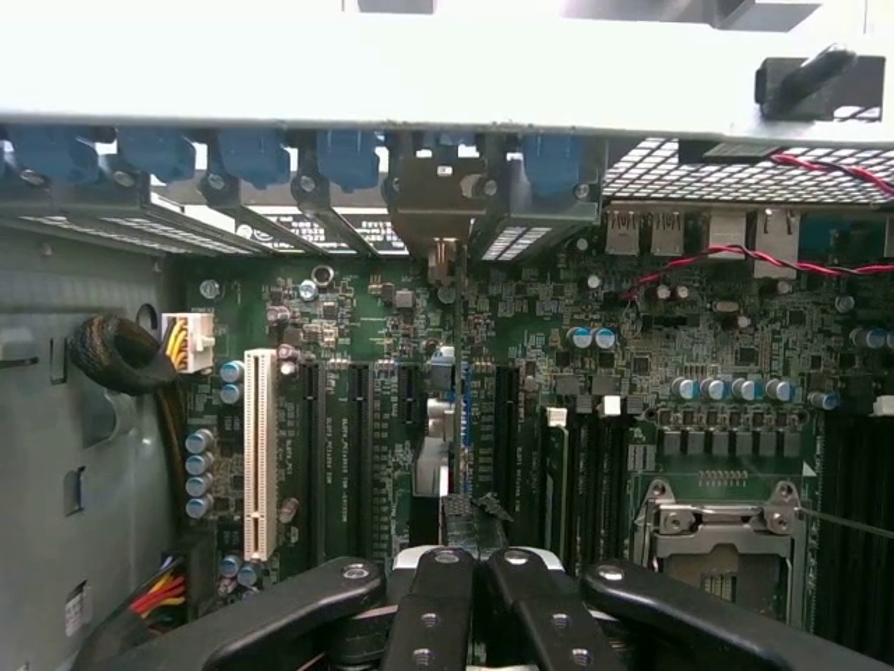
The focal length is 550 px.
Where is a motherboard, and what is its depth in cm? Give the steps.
Position in the image: (622, 404)
Endpoints: (189, 395), (823, 424)
Apparent span = √((823 − 189)² + (424 − 395)²) = 635 px
True span ≈ 27.3 cm
Depth = focal length × true span ÷ apparent span = 550 × 27.3 ÷ 635 = 23.6 cm
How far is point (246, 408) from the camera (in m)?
0.222
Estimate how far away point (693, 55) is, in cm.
8.1
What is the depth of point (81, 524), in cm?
17.8
